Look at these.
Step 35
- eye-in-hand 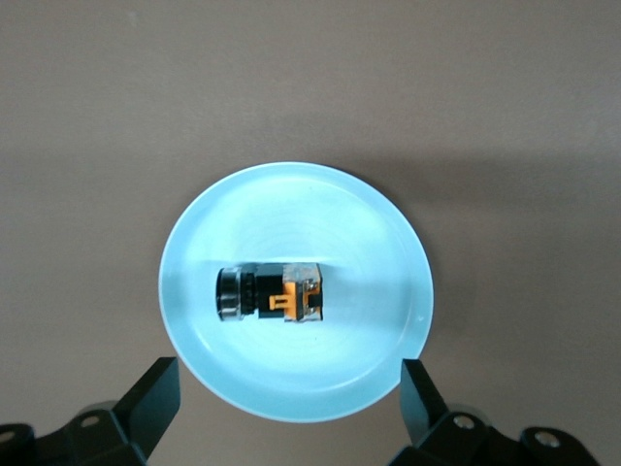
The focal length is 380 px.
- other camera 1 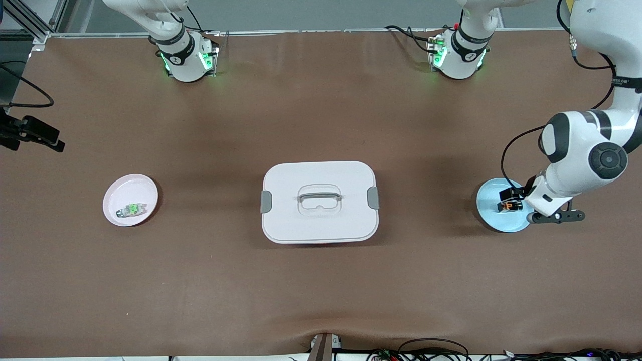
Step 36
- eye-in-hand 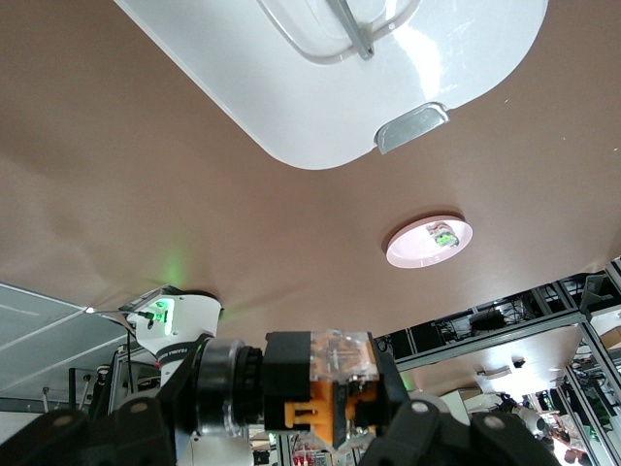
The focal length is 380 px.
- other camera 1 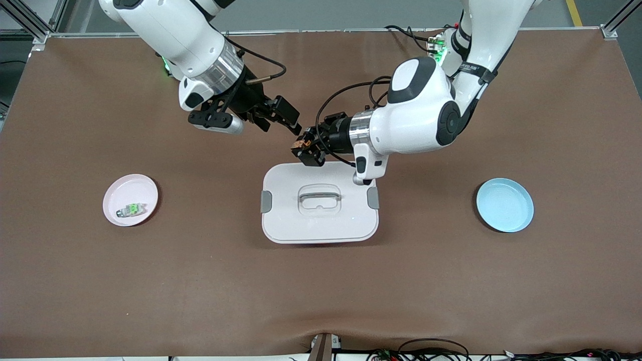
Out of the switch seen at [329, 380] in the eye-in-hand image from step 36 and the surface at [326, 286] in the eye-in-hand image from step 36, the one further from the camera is the surface at [326, 286] in the eye-in-hand image from step 36.
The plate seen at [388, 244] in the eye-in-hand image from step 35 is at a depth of 250 mm.
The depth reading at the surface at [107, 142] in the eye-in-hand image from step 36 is 472 mm.
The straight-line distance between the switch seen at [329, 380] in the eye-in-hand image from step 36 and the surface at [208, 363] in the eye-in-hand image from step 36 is 44 mm.
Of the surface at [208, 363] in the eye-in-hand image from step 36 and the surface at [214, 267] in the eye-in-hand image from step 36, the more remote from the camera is the surface at [214, 267] in the eye-in-hand image from step 36.
